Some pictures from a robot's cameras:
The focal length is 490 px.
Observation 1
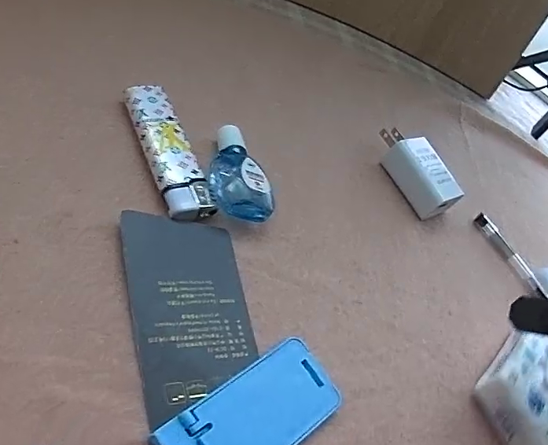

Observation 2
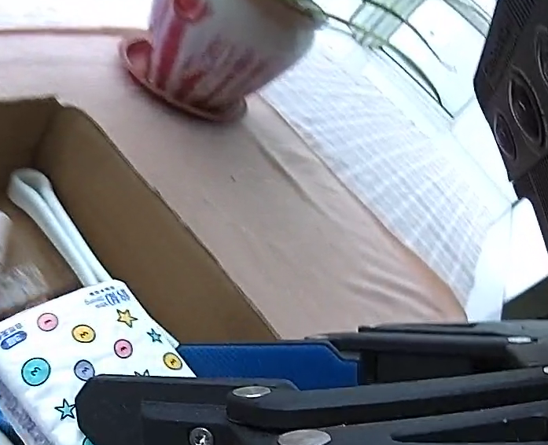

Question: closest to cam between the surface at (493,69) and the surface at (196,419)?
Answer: The surface at (196,419)

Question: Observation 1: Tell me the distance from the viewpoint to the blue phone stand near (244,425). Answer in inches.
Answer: Approx. 6.3 in

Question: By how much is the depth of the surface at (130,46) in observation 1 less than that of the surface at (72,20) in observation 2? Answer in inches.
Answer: 7.9 in

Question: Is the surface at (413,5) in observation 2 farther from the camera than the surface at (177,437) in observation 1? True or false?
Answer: True

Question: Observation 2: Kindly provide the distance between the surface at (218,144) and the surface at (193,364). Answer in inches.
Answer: Approx. 13.2 in

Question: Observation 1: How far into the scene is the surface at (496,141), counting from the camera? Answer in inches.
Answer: Approx. 16.0 in

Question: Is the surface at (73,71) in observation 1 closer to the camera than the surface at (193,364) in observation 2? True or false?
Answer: False

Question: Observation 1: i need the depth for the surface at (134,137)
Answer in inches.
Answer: Approx. 8.8 in

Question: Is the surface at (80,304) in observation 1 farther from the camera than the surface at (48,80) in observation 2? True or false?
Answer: False

